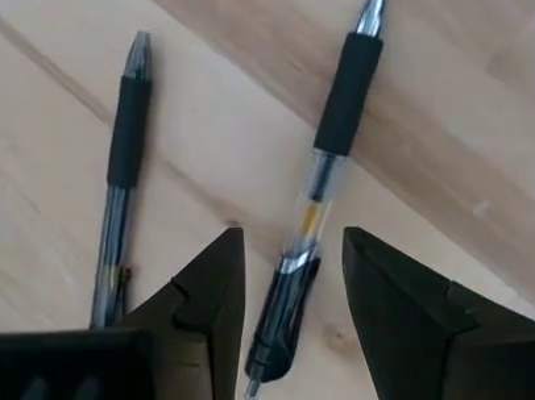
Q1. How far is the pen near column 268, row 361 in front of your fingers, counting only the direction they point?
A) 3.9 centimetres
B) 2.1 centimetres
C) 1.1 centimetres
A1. B)

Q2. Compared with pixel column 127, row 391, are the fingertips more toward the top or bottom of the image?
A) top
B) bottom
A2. A)

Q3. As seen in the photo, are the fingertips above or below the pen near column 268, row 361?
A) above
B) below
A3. A)

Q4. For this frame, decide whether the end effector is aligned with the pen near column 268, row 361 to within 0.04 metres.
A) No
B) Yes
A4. A)

